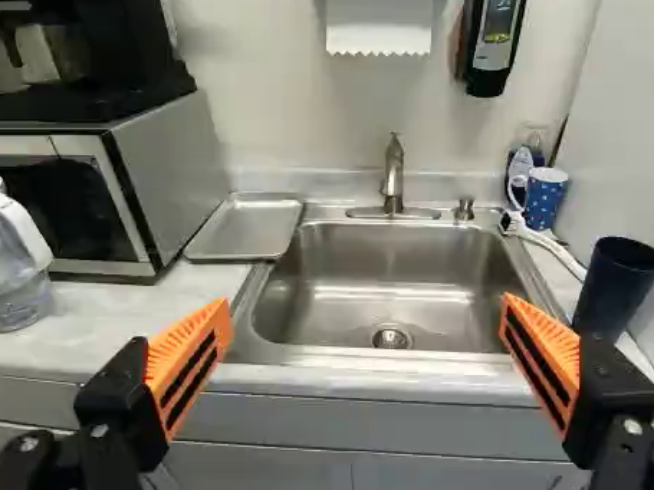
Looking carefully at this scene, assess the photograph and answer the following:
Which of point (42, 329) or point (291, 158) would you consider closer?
point (42, 329)

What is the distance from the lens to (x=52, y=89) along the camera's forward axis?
66.7 cm

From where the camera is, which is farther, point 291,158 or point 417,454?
point 291,158

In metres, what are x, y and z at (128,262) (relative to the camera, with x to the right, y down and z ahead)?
(-0.395, 0.032, 0.735)

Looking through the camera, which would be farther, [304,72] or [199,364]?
[304,72]

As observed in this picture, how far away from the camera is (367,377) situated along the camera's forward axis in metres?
0.545

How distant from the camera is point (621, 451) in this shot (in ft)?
0.299

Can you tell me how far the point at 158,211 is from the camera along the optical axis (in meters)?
0.730

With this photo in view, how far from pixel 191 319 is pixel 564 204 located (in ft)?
2.940

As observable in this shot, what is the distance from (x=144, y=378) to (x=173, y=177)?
2.381 ft

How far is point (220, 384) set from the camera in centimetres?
57.9

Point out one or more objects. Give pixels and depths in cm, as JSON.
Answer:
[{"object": "blue dotted mug", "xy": [544, 197], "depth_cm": 76.1}, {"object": "faucet", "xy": [393, 174], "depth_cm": 84.2}, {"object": "coffee maker", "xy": [78, 3], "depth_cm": 59.6}, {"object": "microwave", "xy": [49, 201], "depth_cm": 67.7}, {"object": "shallow metal tray", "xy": [246, 227], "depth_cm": 91.5}, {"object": "dark blue cup", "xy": [618, 283], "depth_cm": 46.3}]

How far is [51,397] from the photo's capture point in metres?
0.669

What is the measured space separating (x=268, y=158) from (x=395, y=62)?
1.458 feet

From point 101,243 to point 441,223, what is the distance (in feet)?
2.517

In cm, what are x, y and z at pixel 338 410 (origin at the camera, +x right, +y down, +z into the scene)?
(2.1, 27.1, 58.0)

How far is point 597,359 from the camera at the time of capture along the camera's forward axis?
0.115 m

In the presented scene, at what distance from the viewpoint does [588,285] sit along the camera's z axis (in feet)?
1.686
